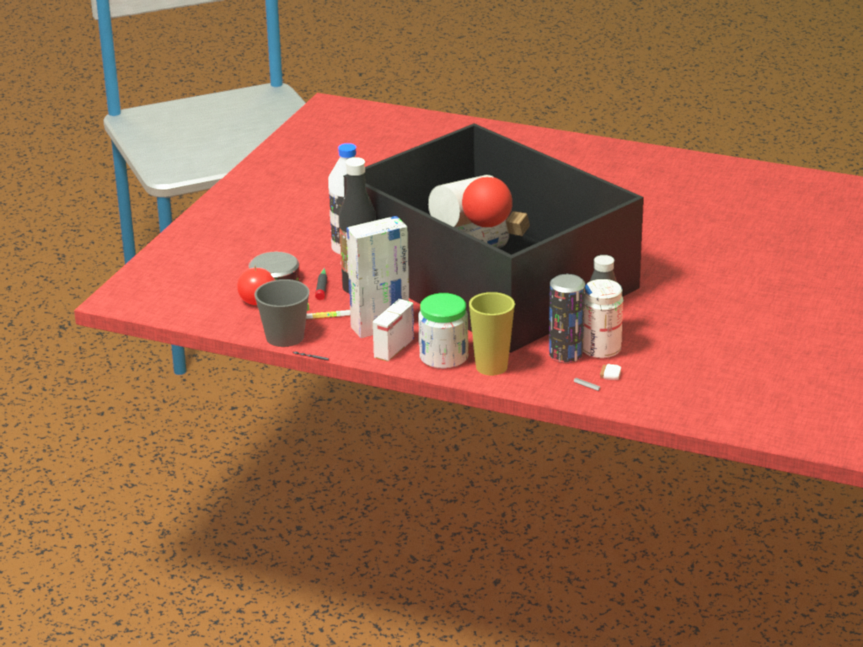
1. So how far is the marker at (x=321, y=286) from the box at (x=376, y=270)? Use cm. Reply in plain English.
Straight-line distance, the marker at (x=321, y=286) to the box at (x=376, y=270): 19 cm.
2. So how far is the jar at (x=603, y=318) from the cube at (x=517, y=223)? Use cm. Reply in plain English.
Straight-line distance, the jar at (x=603, y=318) to the cube at (x=517, y=223): 36 cm.
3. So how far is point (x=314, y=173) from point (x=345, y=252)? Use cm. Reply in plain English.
Straight-line distance, point (x=314, y=173) to point (x=345, y=252): 47 cm.
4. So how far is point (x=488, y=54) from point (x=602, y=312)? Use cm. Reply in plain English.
Straight-line distance, point (x=488, y=54) to point (x=602, y=312): 287 cm.
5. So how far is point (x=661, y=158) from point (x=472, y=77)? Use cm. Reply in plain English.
Straight-line distance, point (x=661, y=158) to point (x=472, y=77): 201 cm.
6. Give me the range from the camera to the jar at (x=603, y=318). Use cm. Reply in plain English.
The depth of the jar at (x=603, y=318) is 296 cm.
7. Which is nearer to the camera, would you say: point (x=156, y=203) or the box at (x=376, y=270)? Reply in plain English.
Out of point (x=156, y=203) and the box at (x=376, y=270), closest to the camera is the box at (x=376, y=270).
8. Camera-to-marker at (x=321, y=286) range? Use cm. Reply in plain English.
The z-distance from the camera to the marker at (x=321, y=286) is 318 cm.
